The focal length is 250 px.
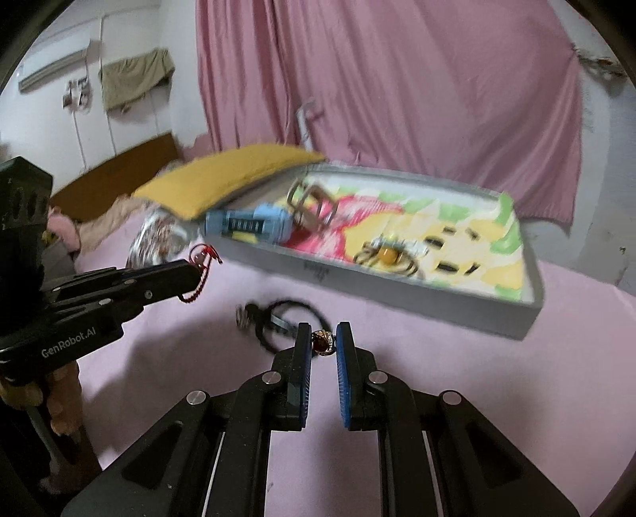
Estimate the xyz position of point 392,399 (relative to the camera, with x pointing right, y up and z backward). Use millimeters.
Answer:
(22, -40, -65)

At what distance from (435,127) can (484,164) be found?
29.4 centimetres

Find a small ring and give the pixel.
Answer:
(323, 343)

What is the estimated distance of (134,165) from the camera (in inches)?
64.72

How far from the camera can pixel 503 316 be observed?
5.15 inches

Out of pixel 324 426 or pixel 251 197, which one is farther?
pixel 251 197

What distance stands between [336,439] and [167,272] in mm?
140

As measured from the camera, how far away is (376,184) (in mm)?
372

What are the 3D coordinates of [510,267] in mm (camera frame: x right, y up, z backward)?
(187, 1, -187)

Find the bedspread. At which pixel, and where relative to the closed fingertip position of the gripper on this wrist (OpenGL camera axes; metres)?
(398,358), offset (0.051, -0.024, -0.021)

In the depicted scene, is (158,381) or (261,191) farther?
(261,191)

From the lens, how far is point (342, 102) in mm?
1094

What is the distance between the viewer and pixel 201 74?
4.138 feet

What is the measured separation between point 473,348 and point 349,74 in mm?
1329

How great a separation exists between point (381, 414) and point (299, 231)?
0.794 feet

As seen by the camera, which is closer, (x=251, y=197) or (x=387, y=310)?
(x=387, y=310)

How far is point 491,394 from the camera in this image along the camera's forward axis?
11.4 cm

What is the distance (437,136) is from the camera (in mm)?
952

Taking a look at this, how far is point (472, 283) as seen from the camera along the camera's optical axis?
18.6 centimetres
